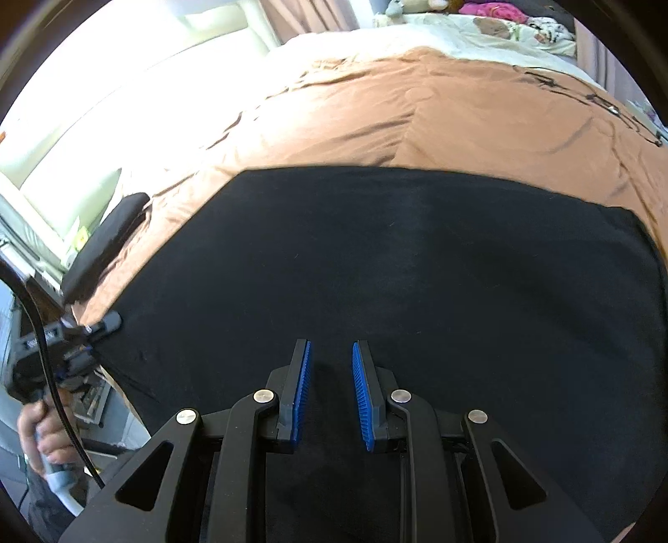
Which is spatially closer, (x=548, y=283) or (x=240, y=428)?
(x=240, y=428)

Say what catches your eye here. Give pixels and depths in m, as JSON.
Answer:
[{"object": "pants", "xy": [397, 267], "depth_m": 0.165}]

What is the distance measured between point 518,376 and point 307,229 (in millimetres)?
182

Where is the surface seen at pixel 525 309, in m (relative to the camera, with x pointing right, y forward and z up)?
(0.117, 0.128, -0.016)

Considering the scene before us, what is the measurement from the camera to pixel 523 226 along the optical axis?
146 millimetres

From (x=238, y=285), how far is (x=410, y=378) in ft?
0.45

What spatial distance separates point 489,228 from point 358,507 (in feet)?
0.63

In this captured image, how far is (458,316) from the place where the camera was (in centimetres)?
13.6

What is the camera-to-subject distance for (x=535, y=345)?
11.6 cm

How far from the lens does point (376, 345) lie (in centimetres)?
14.0

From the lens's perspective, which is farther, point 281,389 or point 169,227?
point 169,227

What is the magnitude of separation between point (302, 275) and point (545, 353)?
16.8 cm

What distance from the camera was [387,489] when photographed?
0.09 m

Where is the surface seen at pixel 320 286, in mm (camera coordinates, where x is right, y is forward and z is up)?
(-8, 174, -2)

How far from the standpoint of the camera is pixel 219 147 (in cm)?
46.8

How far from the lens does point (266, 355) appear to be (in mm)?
151

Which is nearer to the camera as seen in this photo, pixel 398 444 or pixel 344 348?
pixel 398 444

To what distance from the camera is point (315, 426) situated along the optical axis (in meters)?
0.12
